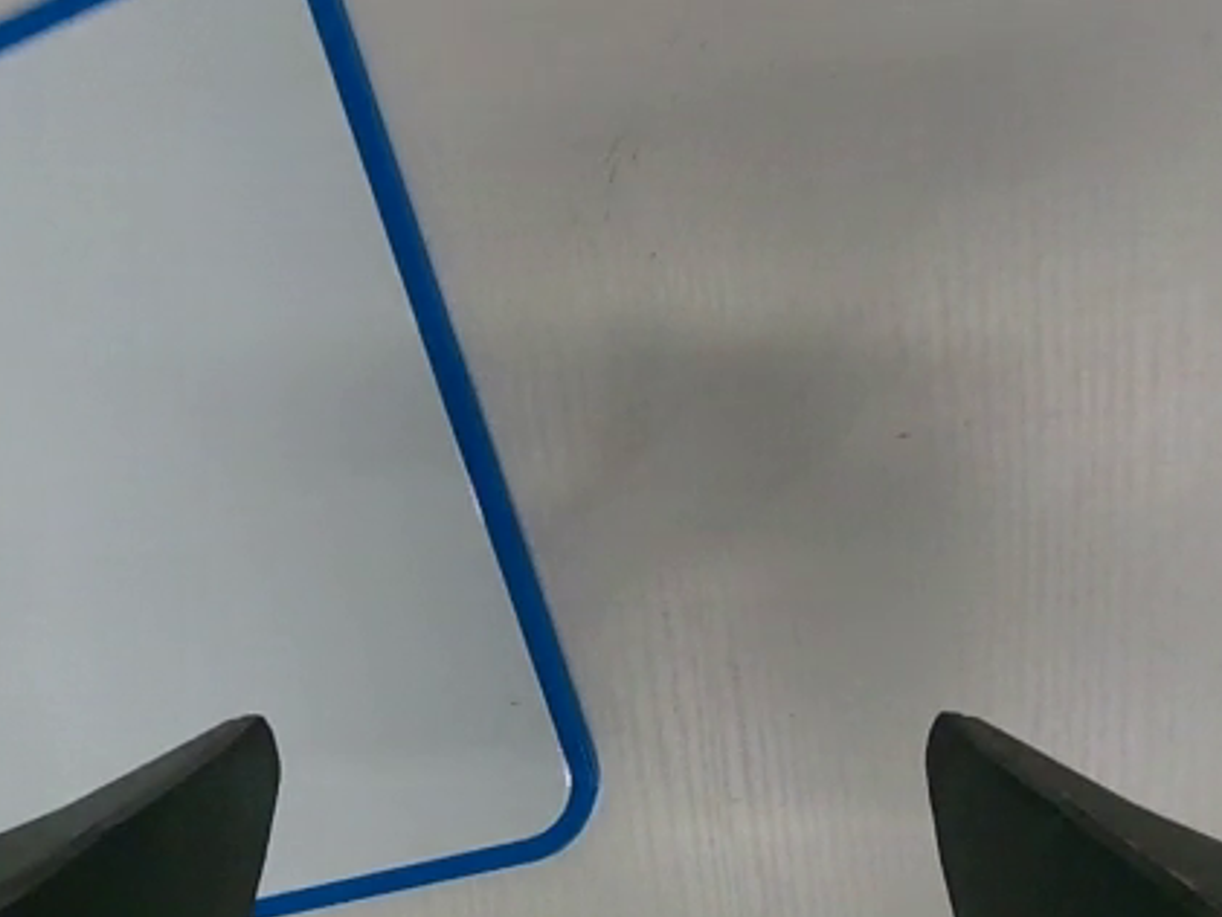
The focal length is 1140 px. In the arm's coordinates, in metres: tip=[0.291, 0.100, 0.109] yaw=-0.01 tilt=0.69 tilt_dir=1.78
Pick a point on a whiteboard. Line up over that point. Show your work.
Whiteboard: at (85, 454)
Going straight down, the gripper lands at: (688, 595)
Gap right in the image ≈ -0.144 m
Gap up in the image ≈ 0.031 m
Image right, in the arm's axes = (cos(yaw), sin(yaw)) = (cos(-0.01), sin(-0.01)) = (1.000, -0.010)
Image up, in the arm's axes = (-sin(yaw), cos(yaw)) = (0.010, 1.000)
Move = gap right × image right + gap up × image up = -0.144 × (1.000, -0.010) + 0.031 × (0.010, 1.000) = (-0.144, 0.032) m
Target = tip + move = (0.291, 0.100) + (-0.144, 0.032) = (0.147, 0.132) m
Distance to move = √((-0.144)² + 0.032²) = 0.148 m
Already lined up (within 0.02 m)? 0.148 ≥ 0.02, so no
